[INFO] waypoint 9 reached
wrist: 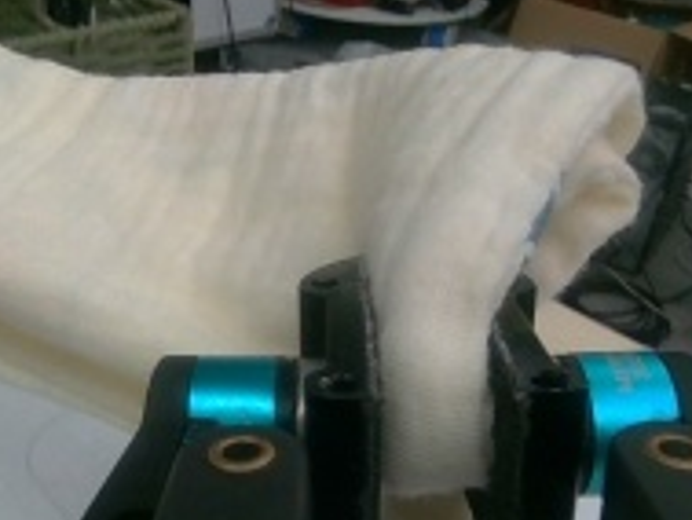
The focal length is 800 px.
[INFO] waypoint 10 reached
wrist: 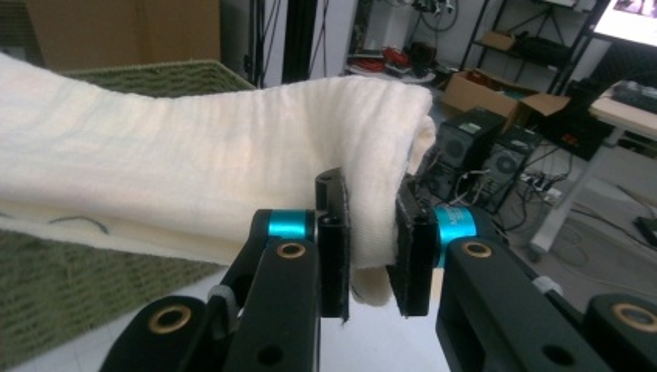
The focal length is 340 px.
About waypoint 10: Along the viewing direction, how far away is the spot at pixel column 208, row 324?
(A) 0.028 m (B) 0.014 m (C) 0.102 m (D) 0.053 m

(D)

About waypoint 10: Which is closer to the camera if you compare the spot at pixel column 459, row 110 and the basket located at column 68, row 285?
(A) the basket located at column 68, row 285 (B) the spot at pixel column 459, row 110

(A)

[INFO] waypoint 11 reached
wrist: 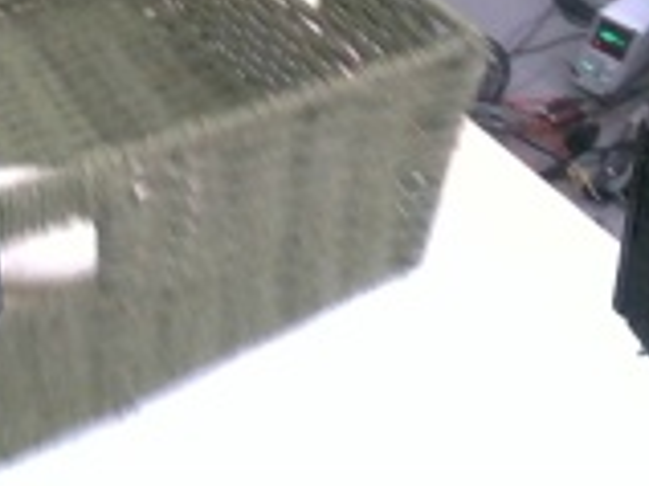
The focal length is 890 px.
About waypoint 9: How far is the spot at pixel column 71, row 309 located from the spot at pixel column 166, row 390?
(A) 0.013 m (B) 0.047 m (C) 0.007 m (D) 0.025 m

(B)

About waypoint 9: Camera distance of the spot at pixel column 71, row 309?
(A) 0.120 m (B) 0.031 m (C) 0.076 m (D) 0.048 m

(A)

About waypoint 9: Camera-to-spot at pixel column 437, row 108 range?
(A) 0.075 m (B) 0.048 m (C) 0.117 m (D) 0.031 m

(C)

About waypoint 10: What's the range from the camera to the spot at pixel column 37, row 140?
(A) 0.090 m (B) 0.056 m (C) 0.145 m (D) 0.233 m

(C)

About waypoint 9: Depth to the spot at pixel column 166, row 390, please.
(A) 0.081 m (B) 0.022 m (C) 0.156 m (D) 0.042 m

(A)

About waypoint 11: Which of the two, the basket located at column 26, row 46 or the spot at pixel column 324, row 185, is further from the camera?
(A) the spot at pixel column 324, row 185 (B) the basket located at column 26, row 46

(B)

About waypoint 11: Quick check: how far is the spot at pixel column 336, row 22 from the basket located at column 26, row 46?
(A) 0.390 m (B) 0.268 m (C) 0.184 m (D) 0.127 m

(C)

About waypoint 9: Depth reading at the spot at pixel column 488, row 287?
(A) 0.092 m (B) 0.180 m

(A)

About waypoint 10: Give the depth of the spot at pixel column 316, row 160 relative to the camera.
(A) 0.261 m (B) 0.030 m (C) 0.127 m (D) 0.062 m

(C)

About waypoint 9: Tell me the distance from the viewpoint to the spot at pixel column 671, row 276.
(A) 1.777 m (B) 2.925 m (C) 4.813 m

(A)

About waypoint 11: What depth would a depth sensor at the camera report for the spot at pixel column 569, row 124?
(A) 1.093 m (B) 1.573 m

(B)

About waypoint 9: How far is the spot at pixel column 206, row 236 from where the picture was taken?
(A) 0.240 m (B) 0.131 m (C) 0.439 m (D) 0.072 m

(B)

